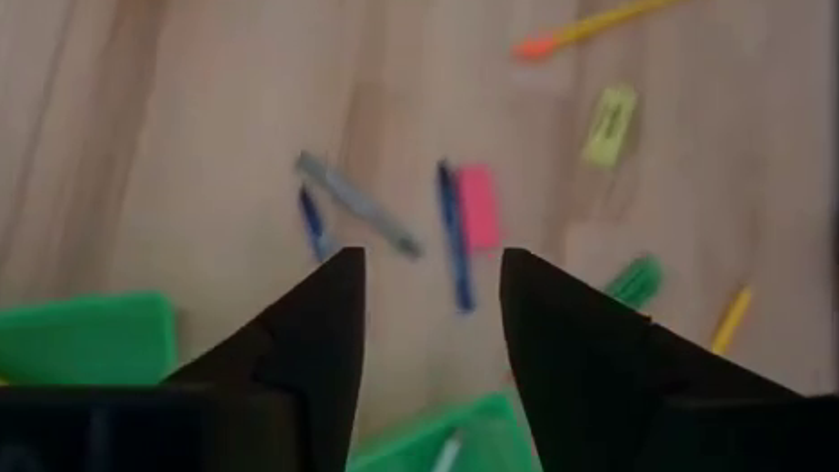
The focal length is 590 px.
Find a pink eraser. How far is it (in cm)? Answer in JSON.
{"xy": [478, 191], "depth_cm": 34.2}
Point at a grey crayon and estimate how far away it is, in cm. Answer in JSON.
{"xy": [312, 168], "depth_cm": 32.8}
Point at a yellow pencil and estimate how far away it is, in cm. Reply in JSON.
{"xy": [537, 47], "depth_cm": 36.0}
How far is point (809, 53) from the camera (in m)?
0.41
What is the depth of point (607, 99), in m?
0.37
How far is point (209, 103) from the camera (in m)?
0.32
